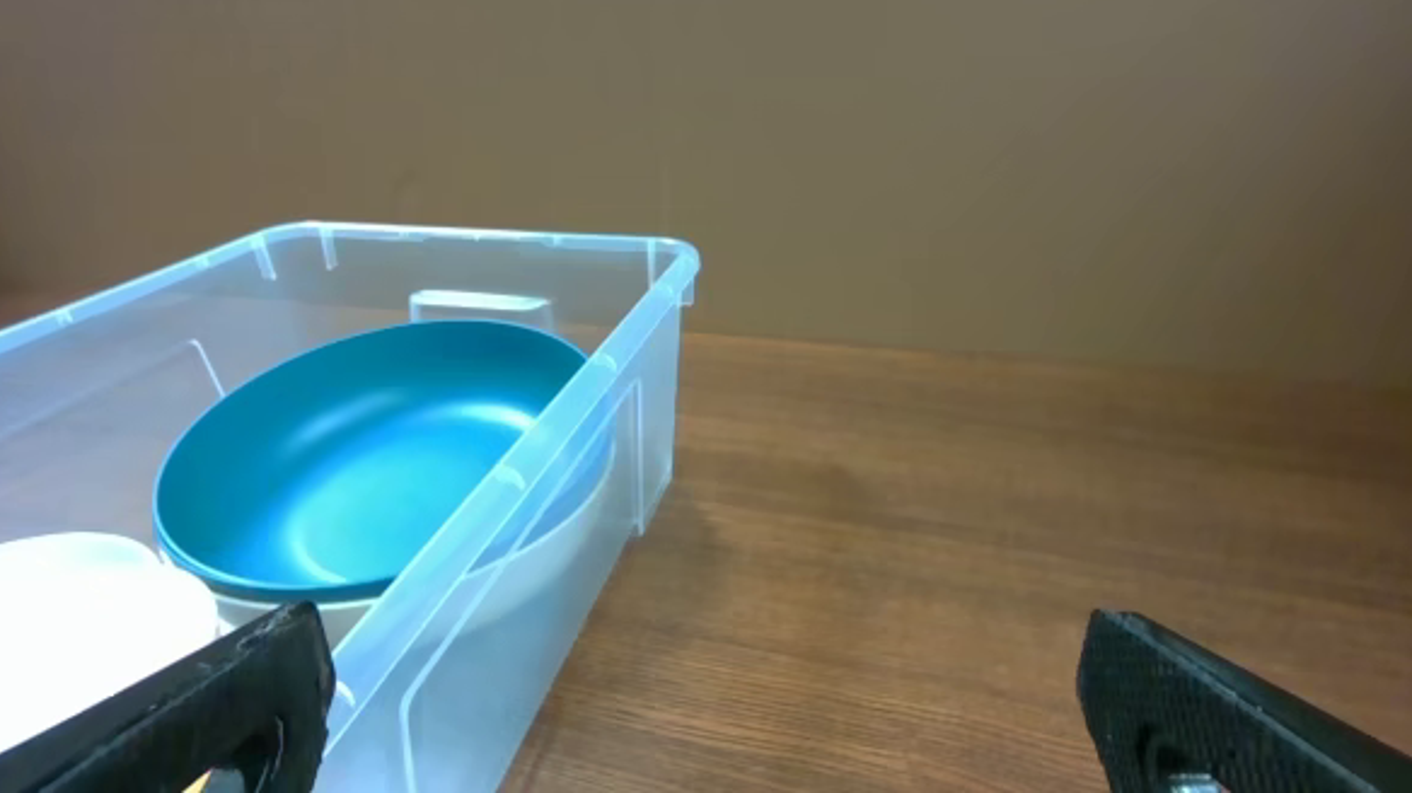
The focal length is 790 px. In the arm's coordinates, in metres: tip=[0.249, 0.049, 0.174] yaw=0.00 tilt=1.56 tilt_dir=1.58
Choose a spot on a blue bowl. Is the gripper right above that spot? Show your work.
Blue bowl: pixel (322, 470)
Where the gripper would land: below the image
Gap right in the image ≈ -0.216 m
Gap up in the image ≈ 0.271 m
Image right, in the arm's axes = (cos(yaw), sin(yaw)) = (cos(0.00), sin(0.00)) = (1.000, 0.000)
Image up, in the arm's axes = (-sin(yaw), cos(yaw)) = (0.000, 1.000)
Move = gap right × image right + gap up × image up = -0.216 × (1.000, 0.000) + 0.271 × (0.000, 1.000) = (-0.216, 0.271) m
Goal = tip + move = (0.249, 0.049) + (-0.216, 0.271) = (0.033, 0.320) m
Length of the move = √((-0.216)² + 0.271²) = 0.347 m
Lined up (within 0.02 m)? 0.347 ≥ 0.02, so no
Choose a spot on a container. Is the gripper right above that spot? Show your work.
Container: pixel (90, 383)
Where the gripper would land: below the image
Gap right in the image ≈ -0.303 m
Gap up in the image ≈ 0.251 m
Image right, in the arm's axes = (cos(yaw), sin(yaw)) = (cos(0.00), sin(0.00)) = (1.000, 0.000)
Image up, in the arm's axes = (-sin(yaw), cos(yaw)) = (0.000, 1.000)
Move = gap right × image right + gap up × image up = -0.303 × (1.000, 0.000) + 0.251 × (0.000, 1.000) = (-0.303, 0.251) m
Goal = tip + move = (0.249, 0.049) + (-0.303, 0.251) = (-0.054, 0.300) m
Length of the move = √((-0.303)² + 0.251²) = 0.393 m
Lined up (within 0.02 m)? 0.393 ≥ 0.02, so no
